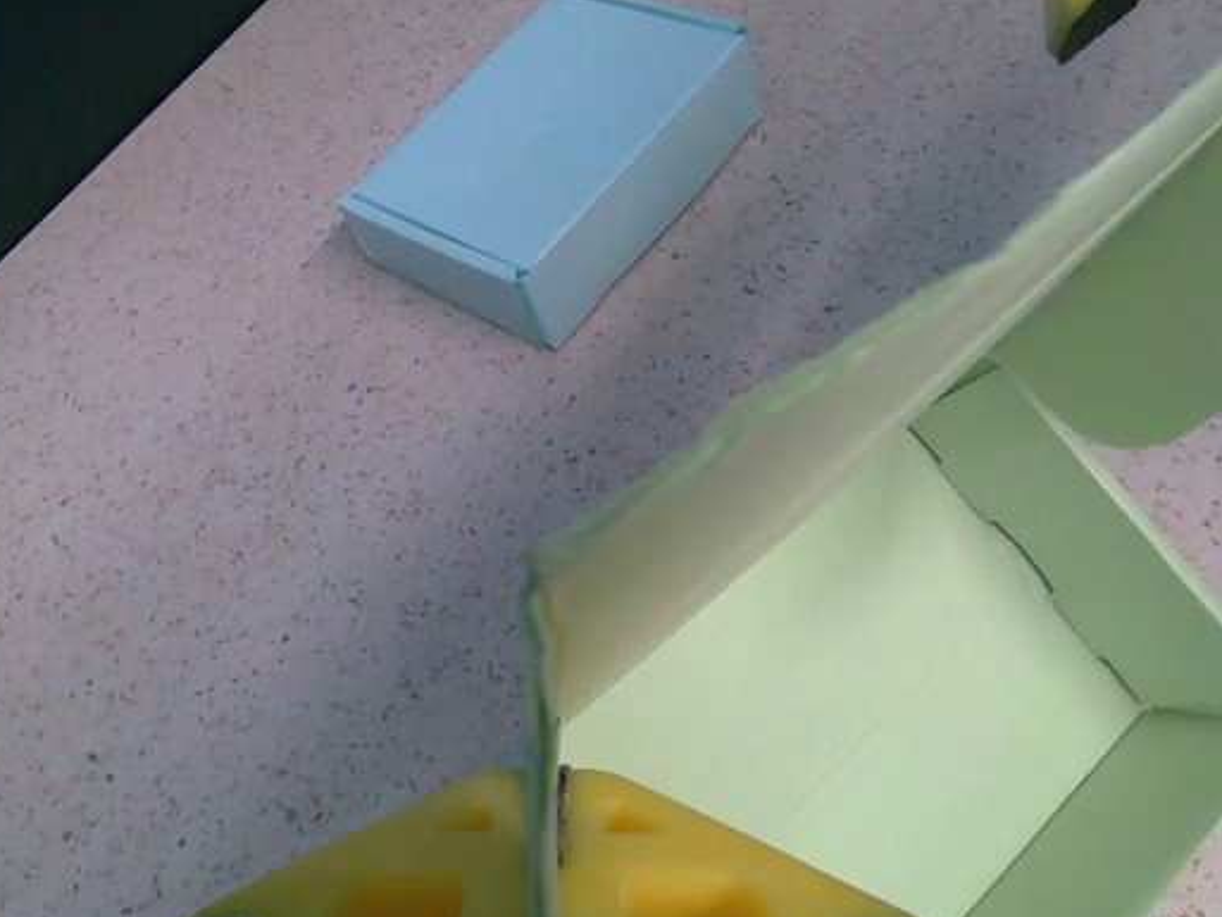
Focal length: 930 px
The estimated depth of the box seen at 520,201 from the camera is 35.6 cm.
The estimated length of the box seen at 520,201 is 16.1 cm.
